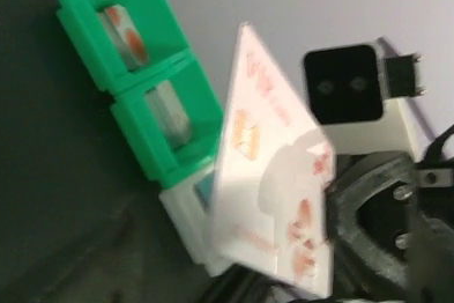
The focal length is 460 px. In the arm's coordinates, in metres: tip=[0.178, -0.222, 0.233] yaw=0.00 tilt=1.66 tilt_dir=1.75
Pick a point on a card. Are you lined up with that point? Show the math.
Card: at (269, 162)
Spot straight below the gripper: (245, 253)
Offset right in the image ≈ -0.007 m (measured in the arm's xy plane; from this camera angle, the point appears right of the landing spot)
Offset up in the image ≈ 0.022 m
Image right, in the arm's axes = (cos(yaw), sin(yaw)) = (cos(0.00), sin(0.00)) = (1.000, 0.000)
Image up, in the arm's axes = (-sin(yaw), cos(yaw)) = (0.000, 1.000)
Move = offset right × image right + offset up × image up = -0.007 × (1.000, 0.000) + 0.022 × (0.000, 1.000) = (-0.007, 0.022) m
New position = tip + move = (0.178, -0.222) + (-0.007, 0.022) = (0.171, -0.200) m
Length of the move = √((-0.007)² + 0.022²) = 0.023 m
Lined up (within 0.02 m)? 0.023 ≥ 0.02, so no
